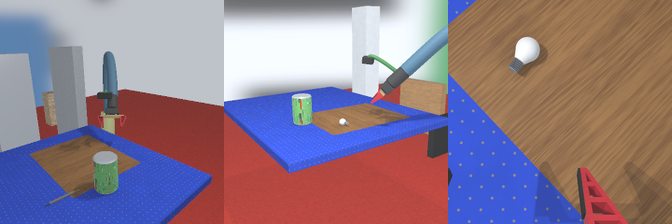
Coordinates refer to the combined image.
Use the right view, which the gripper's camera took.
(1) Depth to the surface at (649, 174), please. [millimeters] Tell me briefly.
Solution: Roughly 224 mm from the viewpoint.
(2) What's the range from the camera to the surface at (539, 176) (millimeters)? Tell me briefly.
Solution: It's roughly 220 mm from the lens.
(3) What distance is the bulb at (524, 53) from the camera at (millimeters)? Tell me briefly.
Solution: Looks like 211 mm.
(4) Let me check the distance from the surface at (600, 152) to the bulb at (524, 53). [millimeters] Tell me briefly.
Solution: The distance is about 126 mm.
